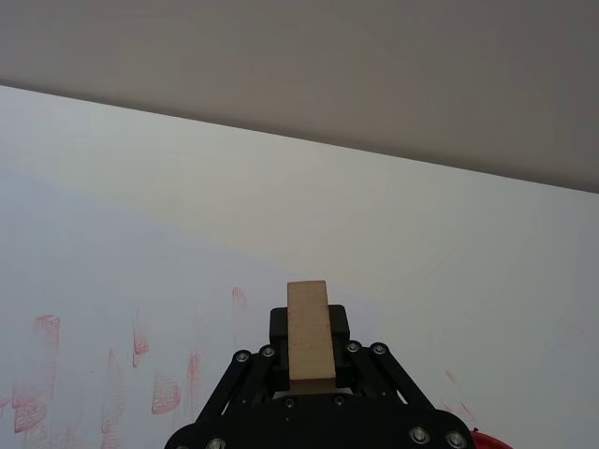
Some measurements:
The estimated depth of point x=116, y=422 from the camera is 16.0cm.
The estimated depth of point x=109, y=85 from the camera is 35.0cm.
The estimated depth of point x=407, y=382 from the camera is 12.9cm.
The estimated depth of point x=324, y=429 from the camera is 10.1cm.
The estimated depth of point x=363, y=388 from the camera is 13.2cm.
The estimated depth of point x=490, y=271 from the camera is 21.4cm.
